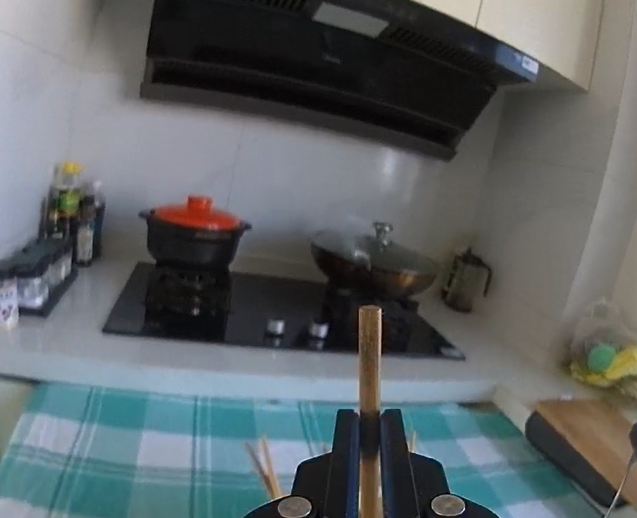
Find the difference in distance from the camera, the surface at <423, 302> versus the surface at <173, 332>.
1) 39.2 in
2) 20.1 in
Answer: 2
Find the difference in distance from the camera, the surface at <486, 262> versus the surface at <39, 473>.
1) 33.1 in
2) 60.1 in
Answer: 1
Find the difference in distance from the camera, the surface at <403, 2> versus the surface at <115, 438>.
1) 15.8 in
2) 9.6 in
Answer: 2
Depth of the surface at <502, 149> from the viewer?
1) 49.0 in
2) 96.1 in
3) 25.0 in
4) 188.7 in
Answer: 1
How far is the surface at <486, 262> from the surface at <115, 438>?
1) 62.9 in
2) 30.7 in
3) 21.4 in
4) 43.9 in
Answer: 4
